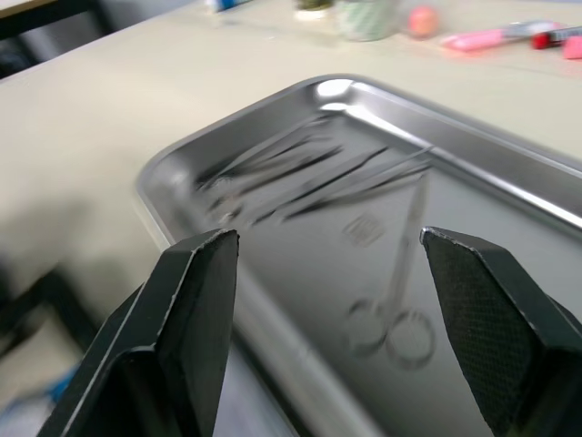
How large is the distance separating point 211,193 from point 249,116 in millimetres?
76

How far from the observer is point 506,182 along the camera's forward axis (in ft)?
0.741

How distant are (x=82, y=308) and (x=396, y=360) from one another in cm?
17.8

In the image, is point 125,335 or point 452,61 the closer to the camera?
point 125,335

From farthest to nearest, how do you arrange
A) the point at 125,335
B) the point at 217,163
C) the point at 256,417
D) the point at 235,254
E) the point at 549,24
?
the point at 549,24 → the point at 217,163 → the point at 256,417 → the point at 235,254 → the point at 125,335

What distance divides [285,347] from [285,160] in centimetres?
16.0

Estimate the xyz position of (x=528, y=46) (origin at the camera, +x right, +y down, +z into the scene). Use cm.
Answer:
(25.9, -18.4, 38.2)

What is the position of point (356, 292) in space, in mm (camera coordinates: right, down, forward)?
(35, 41, 193)

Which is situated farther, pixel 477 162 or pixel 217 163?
pixel 217 163

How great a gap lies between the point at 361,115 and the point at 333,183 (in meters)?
0.088

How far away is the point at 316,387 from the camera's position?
0.155 metres

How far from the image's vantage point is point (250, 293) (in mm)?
197

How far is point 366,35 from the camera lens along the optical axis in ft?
1.427

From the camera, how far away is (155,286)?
0.209 ft

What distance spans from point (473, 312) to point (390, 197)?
0.576ft

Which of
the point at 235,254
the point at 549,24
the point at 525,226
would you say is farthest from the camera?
the point at 549,24

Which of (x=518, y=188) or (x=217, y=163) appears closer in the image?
(x=518, y=188)

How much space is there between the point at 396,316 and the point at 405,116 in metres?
0.168

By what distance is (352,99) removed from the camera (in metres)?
0.314

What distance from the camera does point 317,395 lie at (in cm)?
15.2

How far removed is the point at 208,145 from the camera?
0.285 metres

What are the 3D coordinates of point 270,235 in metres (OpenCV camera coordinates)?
(-0.013, 0.012, 0.233)

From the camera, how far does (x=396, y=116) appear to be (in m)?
0.288
